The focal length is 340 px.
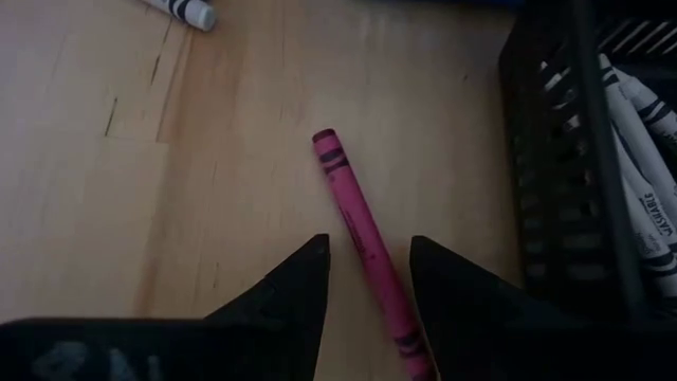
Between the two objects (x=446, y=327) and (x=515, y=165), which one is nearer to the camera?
(x=446, y=327)

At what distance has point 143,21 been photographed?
0.395ft

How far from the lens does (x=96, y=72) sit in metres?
0.115

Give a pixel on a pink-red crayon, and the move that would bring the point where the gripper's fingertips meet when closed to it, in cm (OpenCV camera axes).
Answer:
(354, 216), offset (-0.6, -1.2, -0.2)

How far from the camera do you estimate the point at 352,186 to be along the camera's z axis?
110 millimetres

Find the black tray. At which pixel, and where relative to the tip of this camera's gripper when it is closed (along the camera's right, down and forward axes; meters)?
(572, 159), offset (0.047, -0.027, -0.026)

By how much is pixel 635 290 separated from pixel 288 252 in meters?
0.086

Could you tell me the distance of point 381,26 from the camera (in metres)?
0.129

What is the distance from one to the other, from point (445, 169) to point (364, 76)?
44mm

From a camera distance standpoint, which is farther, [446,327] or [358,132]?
[358,132]

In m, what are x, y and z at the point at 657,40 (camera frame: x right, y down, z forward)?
(0.113, -0.054, 0.121)

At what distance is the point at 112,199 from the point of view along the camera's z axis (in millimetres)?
107

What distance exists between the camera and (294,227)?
0.111 m

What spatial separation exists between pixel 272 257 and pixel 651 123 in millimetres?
143

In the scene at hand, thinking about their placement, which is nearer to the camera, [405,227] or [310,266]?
[310,266]

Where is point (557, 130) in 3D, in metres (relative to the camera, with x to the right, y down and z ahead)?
(0.057, -0.016, 0.090)

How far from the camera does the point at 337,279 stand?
10.9cm

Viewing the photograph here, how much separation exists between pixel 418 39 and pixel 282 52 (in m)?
0.051

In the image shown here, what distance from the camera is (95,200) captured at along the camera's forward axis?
0.107 meters
